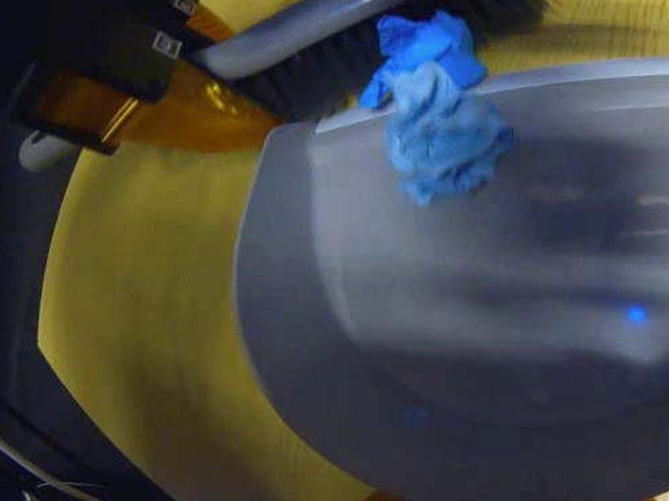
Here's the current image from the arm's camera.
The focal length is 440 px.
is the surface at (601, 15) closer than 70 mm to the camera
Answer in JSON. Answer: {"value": false}
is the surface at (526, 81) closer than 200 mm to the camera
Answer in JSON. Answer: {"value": true}
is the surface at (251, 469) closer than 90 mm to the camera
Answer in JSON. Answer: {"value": false}
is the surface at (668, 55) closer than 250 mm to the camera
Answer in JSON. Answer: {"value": true}
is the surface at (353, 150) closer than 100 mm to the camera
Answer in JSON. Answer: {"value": false}
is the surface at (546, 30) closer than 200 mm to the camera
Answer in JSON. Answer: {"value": true}
